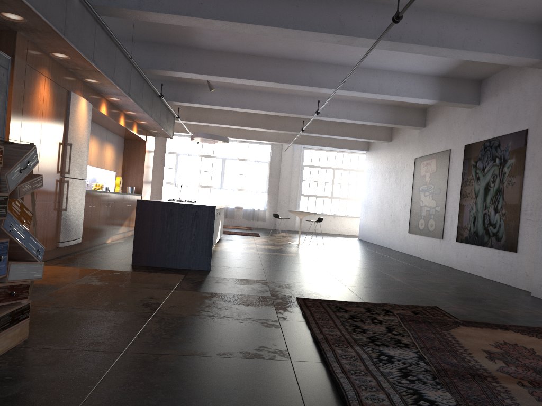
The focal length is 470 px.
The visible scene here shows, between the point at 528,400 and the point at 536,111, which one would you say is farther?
the point at 536,111

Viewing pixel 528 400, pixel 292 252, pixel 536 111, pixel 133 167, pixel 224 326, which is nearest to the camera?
pixel 528 400

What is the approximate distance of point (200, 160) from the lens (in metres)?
20.5

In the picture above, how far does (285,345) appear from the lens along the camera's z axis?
3504 mm

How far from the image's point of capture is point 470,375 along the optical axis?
3.07 m

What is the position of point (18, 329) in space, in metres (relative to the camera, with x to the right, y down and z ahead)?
(-1.76, 0.75, 3.02)

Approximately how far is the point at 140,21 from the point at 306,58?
3112 millimetres

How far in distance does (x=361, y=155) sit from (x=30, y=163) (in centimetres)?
1923

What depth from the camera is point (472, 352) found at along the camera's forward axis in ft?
11.9

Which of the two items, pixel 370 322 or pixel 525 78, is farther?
pixel 525 78

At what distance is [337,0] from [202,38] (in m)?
3.06

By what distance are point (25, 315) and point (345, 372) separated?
7.09 ft

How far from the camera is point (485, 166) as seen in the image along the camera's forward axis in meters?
9.25

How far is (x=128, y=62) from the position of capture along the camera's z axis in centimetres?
800

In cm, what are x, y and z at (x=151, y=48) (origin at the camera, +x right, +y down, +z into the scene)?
(-269, -317, 903)

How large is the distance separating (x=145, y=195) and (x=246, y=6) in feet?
24.5

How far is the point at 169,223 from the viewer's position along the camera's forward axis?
6856 millimetres

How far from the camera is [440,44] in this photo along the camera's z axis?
663 centimetres

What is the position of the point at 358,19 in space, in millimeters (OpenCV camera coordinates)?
(929, -2687, 6504)

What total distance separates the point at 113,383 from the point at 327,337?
170cm

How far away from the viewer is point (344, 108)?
12387 mm

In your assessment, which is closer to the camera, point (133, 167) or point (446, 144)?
point (446, 144)

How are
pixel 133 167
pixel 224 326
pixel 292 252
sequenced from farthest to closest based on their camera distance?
pixel 133 167, pixel 292 252, pixel 224 326
